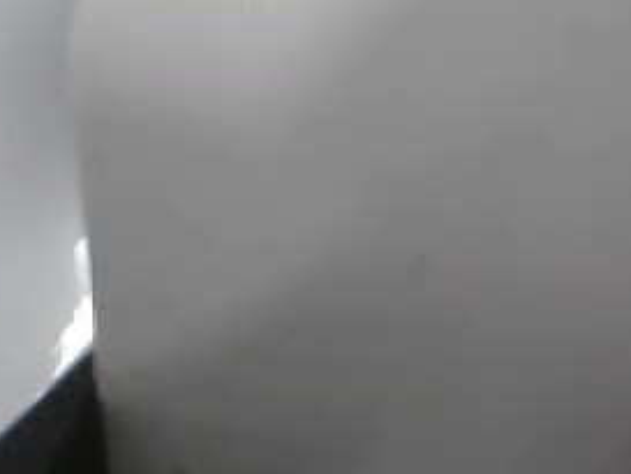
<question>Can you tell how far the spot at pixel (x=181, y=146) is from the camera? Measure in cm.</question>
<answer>approximately 9.4 cm</answer>
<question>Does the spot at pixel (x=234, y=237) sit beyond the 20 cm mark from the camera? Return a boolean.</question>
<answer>false</answer>
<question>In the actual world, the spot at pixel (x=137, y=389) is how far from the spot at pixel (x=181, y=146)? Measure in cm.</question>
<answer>approximately 2.4 cm</answer>
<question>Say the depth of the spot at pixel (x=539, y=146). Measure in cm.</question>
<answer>approximately 8.8 cm</answer>
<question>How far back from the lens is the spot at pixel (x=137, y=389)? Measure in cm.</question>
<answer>approximately 10.5 cm</answer>
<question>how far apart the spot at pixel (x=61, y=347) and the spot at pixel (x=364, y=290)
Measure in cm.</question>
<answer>approximately 8.5 cm</answer>
